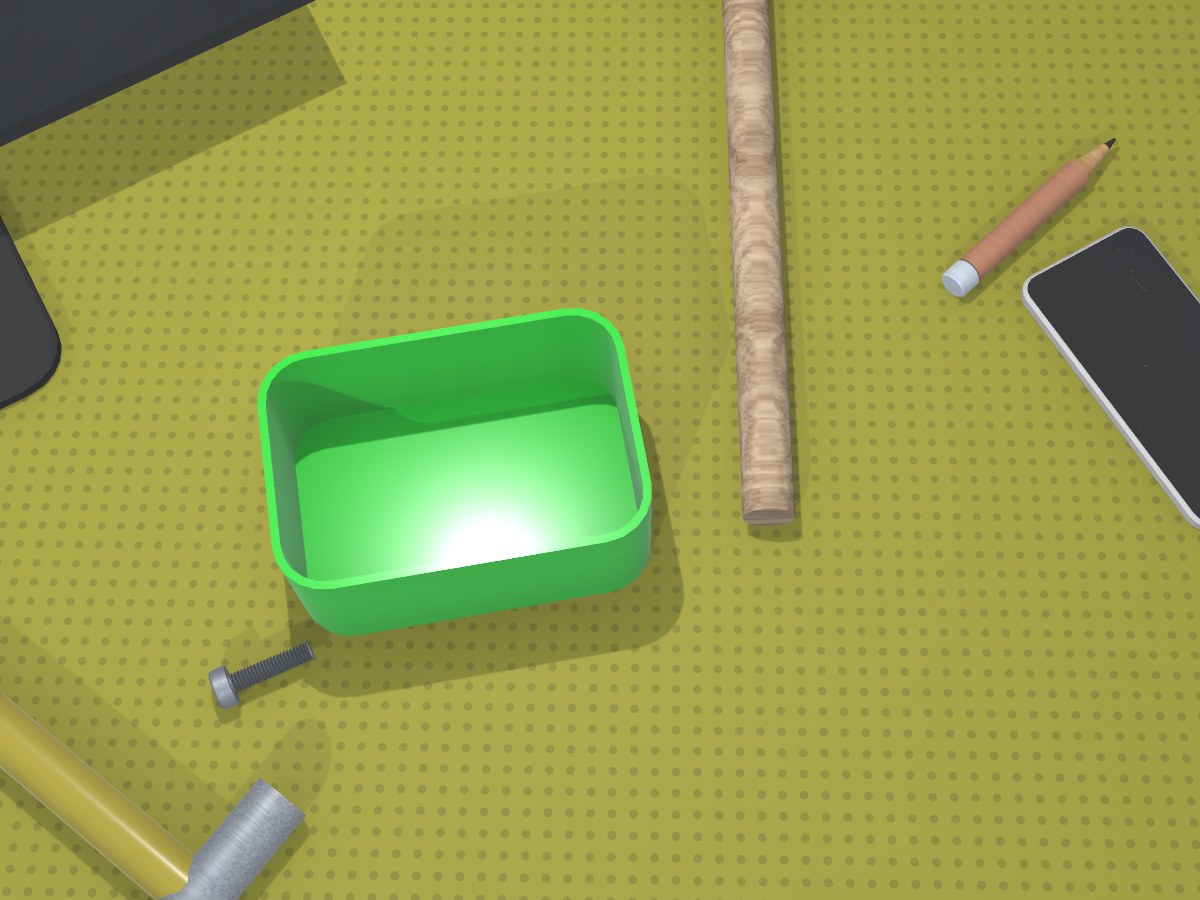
Prompt: Estimate the camera's range to the marker at x=1022, y=222. (in metres) Use a full sentence.
Response: In camera coordinates, the marker at x=1022, y=222 has a depth of 0.837m.

Prompt: What is the depth value of the bolt at x=255, y=674, in metres? Use a full sentence.
Response: Judging by eye, the bolt at x=255, y=674 is 0.758m from the camera.

Prompt: Looking at this photo, what's the depth of the bin at x=456, y=471, in metres? Use a full sentence.
Response: Relative to the camera, the bin at x=456, y=471 sits at a depth of 0.805m.

Prompt: closer to camera: point x=143, y=268 or point x=342, y=590? Use a full sentence.
Response: For point x=143, y=268 versus point x=342, y=590, closer to the camera is point x=342, y=590.

